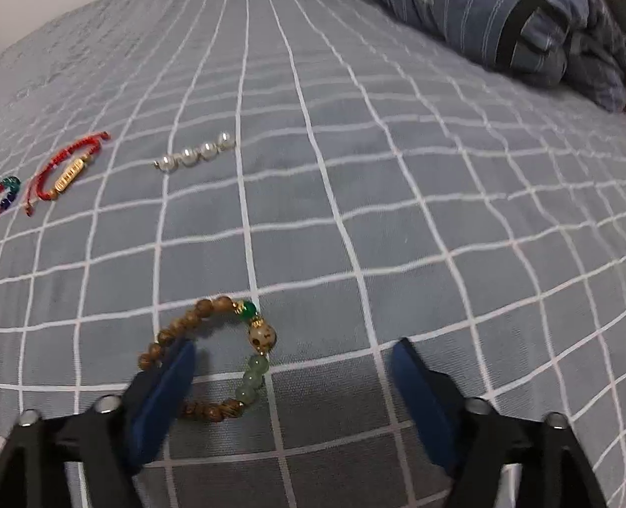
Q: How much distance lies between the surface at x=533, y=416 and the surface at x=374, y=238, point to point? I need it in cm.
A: About 12.5 cm.
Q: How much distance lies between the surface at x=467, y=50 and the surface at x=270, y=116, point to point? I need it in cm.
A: About 33.4 cm.
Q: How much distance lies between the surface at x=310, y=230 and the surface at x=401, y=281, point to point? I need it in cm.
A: About 5.3 cm.
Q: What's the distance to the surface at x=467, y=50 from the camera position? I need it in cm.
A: Approximately 32.2 cm.
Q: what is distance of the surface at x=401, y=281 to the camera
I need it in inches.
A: The depth is 5.6 in.
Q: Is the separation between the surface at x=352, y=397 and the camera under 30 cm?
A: yes
